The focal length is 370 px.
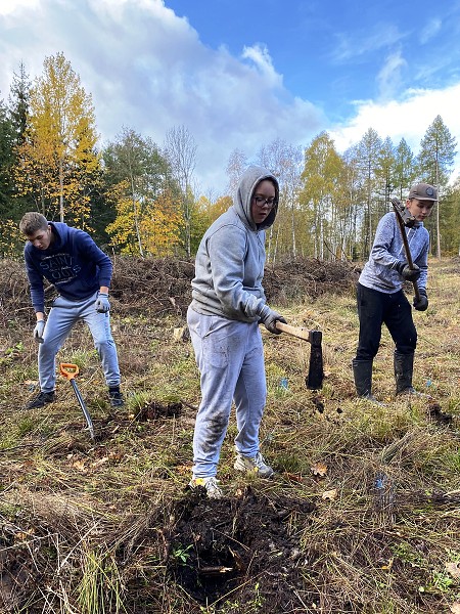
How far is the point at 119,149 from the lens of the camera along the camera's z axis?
23203 mm

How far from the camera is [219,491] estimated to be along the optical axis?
6.73 feet

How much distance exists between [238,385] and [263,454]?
665 millimetres

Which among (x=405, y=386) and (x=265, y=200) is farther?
(x=405, y=386)

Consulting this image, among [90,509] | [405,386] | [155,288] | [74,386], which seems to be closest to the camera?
[90,509]

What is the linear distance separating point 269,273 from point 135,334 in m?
5.44

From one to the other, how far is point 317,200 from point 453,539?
27.6 meters

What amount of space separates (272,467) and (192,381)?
5.79 ft

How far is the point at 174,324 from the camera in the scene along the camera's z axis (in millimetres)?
7137

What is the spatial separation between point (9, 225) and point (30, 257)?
17132 mm

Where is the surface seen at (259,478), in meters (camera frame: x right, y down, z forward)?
(0.18, 1.05, 2.29)

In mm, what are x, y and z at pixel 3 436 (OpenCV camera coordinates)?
(-1818, 1038, 2994)

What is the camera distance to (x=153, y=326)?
6812mm

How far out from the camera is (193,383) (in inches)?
158

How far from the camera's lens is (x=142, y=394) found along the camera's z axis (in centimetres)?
342

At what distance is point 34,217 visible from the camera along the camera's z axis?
3.17 meters

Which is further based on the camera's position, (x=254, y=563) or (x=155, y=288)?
(x=155, y=288)

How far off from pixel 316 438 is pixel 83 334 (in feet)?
14.6

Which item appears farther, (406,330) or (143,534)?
(406,330)

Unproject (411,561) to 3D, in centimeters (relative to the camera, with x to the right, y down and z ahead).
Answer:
(81, 114, 167)

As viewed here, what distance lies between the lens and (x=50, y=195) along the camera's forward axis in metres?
17.6

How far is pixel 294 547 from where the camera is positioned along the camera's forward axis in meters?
1.69

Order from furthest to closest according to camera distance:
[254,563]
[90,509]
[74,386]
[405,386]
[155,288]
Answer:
[155,288] → [405,386] → [74,386] → [90,509] → [254,563]
